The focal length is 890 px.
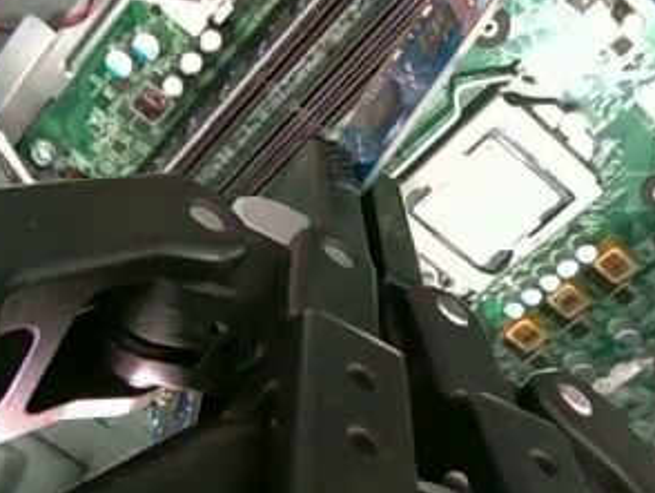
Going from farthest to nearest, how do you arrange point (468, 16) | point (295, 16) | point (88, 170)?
point (88, 170) > point (295, 16) > point (468, 16)

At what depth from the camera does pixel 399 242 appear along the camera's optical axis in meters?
0.149

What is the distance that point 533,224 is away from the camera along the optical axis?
27.5cm

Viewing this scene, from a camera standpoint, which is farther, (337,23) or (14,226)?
(337,23)

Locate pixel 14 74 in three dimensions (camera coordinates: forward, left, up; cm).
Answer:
(26.7, 9.6, 5.3)

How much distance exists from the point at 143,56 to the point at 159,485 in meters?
0.192

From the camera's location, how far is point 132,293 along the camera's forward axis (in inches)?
4.34

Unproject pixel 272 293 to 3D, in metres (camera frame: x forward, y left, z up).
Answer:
(0.119, 0.007, -0.006)

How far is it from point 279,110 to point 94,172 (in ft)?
0.213

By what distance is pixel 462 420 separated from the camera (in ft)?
0.338

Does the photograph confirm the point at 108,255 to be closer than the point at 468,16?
Yes

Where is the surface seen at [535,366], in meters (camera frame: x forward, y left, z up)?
(0.309, -0.071, -0.042)

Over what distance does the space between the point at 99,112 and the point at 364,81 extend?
0.081 metres

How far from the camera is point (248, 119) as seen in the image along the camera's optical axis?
10.22 inches

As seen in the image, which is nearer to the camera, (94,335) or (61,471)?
(94,335)

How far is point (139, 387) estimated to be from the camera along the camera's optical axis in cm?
11.2

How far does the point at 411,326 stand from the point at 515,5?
0.150m

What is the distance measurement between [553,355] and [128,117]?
16.2 centimetres

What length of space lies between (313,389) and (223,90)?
6.71 inches

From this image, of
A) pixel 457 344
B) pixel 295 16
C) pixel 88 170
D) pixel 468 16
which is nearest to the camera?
pixel 457 344

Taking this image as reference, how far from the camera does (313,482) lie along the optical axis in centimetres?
7.7

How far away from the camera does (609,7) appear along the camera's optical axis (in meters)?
0.246

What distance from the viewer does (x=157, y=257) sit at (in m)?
0.105
